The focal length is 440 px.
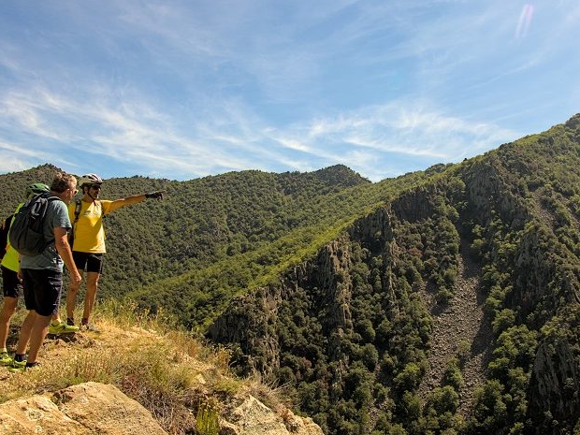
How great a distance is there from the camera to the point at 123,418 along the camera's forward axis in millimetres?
4153

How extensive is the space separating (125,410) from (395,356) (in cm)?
6954

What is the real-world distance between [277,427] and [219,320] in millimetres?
62913

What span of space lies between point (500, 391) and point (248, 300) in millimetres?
37285

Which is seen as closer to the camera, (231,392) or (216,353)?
(231,392)

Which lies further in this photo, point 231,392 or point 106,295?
point 106,295

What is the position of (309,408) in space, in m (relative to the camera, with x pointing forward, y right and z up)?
(61.24, 2.72, -26.03)

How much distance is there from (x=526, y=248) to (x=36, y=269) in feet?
255

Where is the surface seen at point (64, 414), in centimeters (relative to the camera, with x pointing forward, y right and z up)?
(385, -186, -163)

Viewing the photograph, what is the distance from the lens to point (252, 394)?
596 centimetres

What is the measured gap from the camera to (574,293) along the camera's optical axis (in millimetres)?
59810

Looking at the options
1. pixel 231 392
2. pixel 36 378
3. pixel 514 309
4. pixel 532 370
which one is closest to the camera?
pixel 36 378

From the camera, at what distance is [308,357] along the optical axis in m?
70.3

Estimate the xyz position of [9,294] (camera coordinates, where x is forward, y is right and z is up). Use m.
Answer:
(6.38, -3.83, -1.05)

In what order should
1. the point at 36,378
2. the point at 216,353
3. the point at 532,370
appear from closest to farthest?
the point at 36,378 → the point at 216,353 → the point at 532,370

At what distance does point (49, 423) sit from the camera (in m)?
3.69

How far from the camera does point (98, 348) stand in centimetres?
636

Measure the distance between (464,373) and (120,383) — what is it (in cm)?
6762

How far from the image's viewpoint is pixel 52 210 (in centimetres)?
547

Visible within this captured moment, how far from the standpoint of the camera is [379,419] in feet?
198

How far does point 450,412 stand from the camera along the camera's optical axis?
58406 mm

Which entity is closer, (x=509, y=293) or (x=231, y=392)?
(x=231, y=392)

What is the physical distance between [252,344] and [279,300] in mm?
10159
